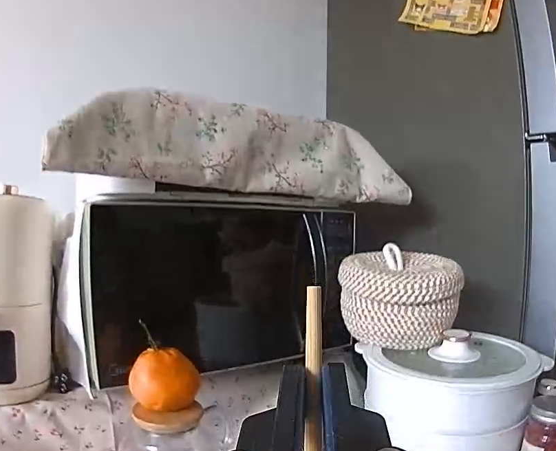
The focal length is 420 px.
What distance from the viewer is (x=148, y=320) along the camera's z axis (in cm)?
54.6

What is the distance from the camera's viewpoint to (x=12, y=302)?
49.2 centimetres

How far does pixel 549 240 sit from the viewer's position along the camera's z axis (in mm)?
625

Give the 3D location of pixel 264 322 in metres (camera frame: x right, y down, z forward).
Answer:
(-0.022, 0.153, 0.662)

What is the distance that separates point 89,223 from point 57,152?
11.4cm

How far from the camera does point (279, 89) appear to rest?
108.3 cm

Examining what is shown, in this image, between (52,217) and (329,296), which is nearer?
(52,217)

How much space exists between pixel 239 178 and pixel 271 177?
5.5 centimetres

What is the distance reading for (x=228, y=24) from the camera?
99.6cm

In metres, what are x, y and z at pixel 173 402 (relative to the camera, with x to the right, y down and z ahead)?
(-0.119, 0.193, 0.429)

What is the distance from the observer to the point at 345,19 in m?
1.079

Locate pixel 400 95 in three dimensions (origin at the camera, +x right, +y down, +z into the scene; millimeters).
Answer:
(276, -306, 916)

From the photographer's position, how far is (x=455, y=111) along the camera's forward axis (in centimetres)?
79.3

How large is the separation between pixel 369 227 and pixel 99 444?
0.714 metres

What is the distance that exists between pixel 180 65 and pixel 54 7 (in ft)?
1.118

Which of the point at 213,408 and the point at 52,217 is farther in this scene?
the point at 52,217

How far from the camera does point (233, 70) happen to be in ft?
3.306

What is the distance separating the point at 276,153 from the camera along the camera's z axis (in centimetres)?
64.5

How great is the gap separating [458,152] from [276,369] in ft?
1.806

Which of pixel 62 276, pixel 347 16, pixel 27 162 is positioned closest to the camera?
pixel 62 276

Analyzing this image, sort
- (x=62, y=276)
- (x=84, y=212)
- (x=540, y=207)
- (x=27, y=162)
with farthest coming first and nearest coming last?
(x=27, y=162), (x=540, y=207), (x=62, y=276), (x=84, y=212)

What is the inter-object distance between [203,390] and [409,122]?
695 millimetres

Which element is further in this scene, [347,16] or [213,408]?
[347,16]
